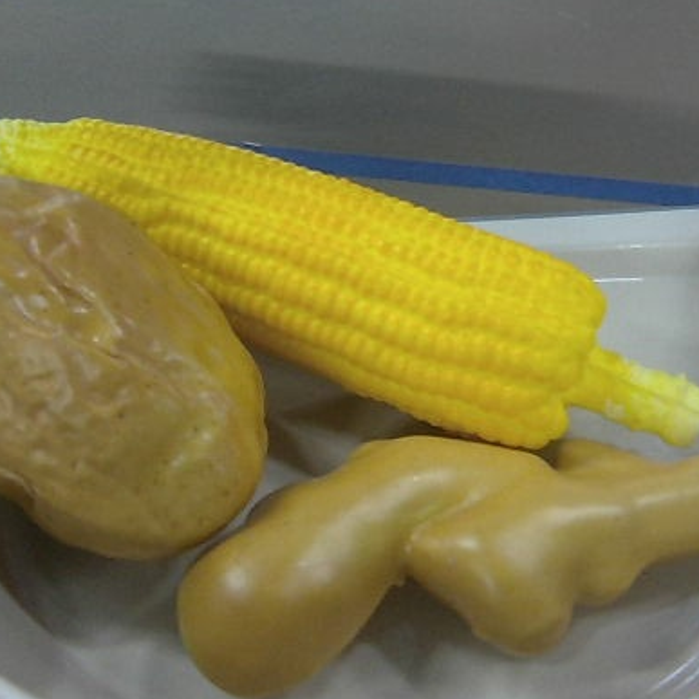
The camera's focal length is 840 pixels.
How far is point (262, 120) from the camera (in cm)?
29.4
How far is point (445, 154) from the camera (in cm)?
28.7
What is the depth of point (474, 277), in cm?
19.0
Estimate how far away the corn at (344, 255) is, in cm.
20.6
